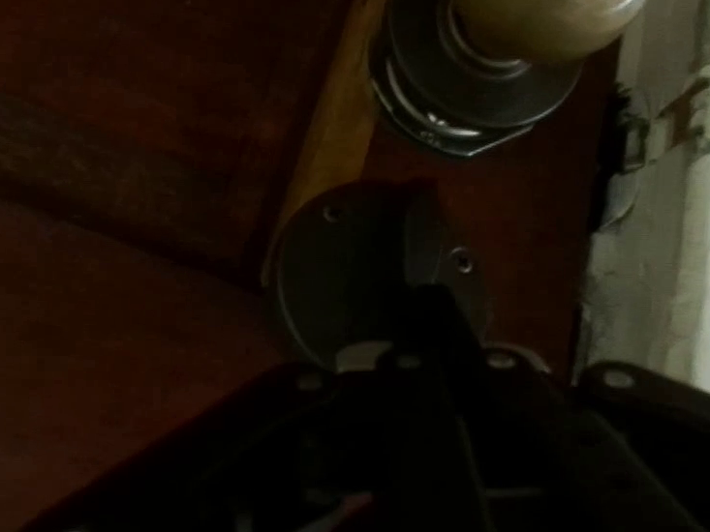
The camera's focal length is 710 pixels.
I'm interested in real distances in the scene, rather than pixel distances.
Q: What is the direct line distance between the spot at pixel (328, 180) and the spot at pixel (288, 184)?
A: 18 mm
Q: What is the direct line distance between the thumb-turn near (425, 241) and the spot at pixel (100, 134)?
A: 101 mm
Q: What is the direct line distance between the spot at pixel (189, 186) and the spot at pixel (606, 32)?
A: 122 mm
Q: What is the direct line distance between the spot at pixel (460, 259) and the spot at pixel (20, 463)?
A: 126 mm
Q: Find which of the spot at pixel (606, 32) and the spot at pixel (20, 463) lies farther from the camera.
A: the spot at pixel (606, 32)
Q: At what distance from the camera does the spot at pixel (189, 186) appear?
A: 210 mm
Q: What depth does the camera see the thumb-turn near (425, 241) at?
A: 196 mm
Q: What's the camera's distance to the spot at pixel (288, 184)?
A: 220 mm
